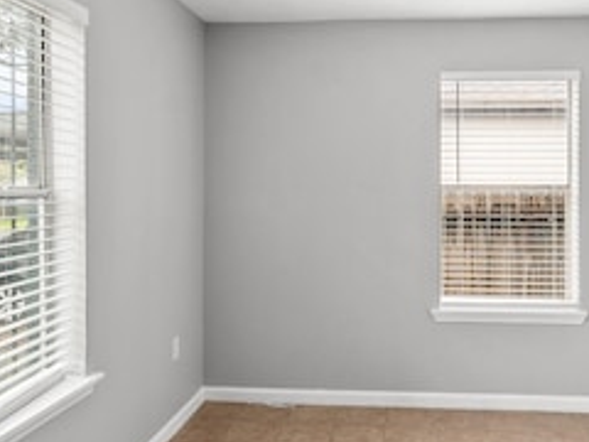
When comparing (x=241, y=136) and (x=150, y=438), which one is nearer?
(x=150, y=438)

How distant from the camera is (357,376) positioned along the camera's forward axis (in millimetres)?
4026

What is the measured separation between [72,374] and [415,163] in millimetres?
2268

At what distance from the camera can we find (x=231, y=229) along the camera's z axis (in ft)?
13.6

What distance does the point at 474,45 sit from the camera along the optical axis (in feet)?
12.5

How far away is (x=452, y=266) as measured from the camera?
3928 mm

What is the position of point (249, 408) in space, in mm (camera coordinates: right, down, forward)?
(-252, 1155, 4025)

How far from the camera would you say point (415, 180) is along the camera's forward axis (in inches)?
154

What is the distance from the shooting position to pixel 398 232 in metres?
3.94

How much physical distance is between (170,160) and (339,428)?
5.83 ft

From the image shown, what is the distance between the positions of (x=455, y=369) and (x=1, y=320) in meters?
2.63

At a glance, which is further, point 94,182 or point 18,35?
point 94,182

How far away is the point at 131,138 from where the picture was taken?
307cm

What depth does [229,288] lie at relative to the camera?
4167mm

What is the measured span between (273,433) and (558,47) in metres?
2.82

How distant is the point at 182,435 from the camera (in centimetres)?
366

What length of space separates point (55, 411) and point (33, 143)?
95 cm

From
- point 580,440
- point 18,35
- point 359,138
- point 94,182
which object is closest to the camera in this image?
point 18,35

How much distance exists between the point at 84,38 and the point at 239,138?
5.15ft

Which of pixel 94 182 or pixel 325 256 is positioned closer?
pixel 94 182

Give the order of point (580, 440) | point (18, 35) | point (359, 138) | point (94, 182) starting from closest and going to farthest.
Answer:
point (18, 35)
point (94, 182)
point (580, 440)
point (359, 138)

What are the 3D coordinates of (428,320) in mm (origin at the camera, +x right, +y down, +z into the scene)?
(853, 617, 3919)

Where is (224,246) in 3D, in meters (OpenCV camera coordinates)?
(-0.42, 0.16, 4.16)
